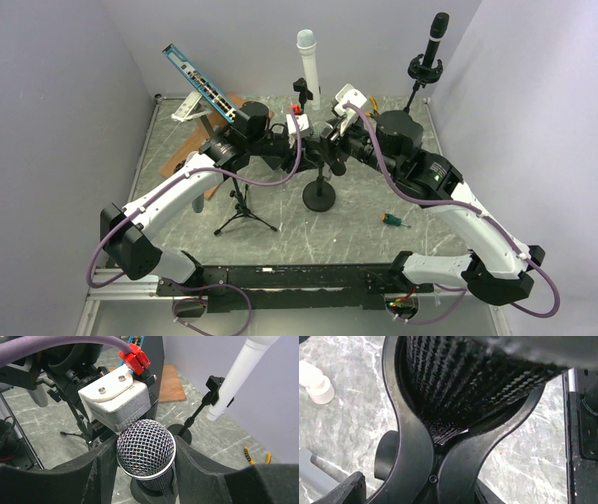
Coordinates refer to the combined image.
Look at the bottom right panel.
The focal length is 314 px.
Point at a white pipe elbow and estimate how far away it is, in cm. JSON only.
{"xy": [311, 382], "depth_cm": 45.7}
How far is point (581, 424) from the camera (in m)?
0.480
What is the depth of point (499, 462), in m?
0.464
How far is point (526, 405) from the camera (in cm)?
10.6
